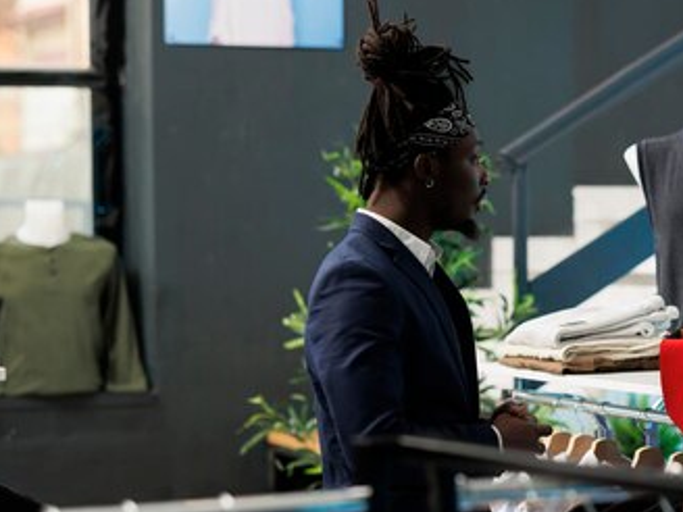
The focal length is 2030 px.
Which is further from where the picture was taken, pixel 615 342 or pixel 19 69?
pixel 19 69

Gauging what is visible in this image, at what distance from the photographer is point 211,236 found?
7.65 m

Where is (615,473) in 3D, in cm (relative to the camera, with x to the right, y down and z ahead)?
(25, 20, 184)

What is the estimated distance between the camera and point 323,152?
766 cm

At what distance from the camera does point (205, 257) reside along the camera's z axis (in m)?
7.65

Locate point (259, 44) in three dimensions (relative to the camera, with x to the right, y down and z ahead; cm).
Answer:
(-31, -80, 771)

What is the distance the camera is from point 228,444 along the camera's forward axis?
769 cm

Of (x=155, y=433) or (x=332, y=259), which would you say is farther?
(x=155, y=433)

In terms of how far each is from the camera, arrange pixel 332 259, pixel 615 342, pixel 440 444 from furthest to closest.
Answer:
pixel 615 342
pixel 332 259
pixel 440 444

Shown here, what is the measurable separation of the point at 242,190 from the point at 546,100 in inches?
50.7

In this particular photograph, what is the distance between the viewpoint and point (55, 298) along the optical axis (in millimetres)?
7441

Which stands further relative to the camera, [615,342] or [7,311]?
[7,311]

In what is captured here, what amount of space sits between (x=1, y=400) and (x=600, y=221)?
94.0 inches

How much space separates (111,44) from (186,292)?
1.01 m

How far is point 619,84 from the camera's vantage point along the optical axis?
6.49 meters

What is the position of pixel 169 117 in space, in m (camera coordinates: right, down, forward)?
(-0.64, -0.51, 7.61)

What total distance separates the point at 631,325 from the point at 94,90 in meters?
4.00

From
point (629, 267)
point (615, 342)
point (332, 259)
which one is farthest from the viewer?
point (629, 267)

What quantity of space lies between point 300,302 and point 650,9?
6.43 feet

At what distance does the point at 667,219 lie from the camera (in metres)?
5.06

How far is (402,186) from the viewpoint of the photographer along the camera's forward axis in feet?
10.7

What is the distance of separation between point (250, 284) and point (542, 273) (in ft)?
3.93

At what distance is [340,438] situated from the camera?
120 inches
